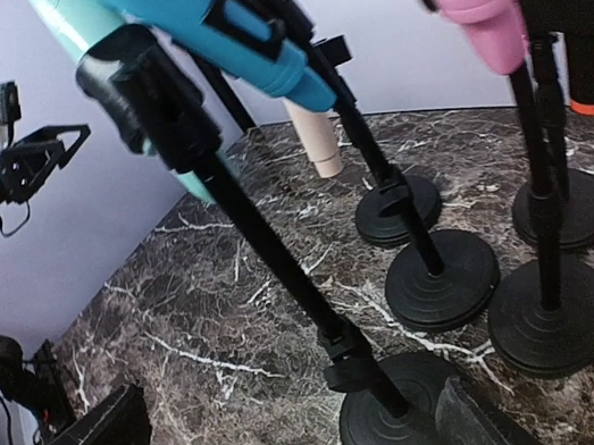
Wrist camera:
The surface at <504, 198> — depth?

Roughly 38.9 centimeters

What is the Euclidean distance between the surface at <504, 198> and the surface at <403, 300>?

Roughly 16.8 centimeters

Camera-to-surface at <289, 48> range?

Roughly 18.6 centimeters

How far into the scene is the surface at <282, 393>, counting from the camera?

Roughly 36.1 centimeters

Work out how far the surface at <415, 286> is from the surface at <289, 48>.

Roughly 25.2 centimeters

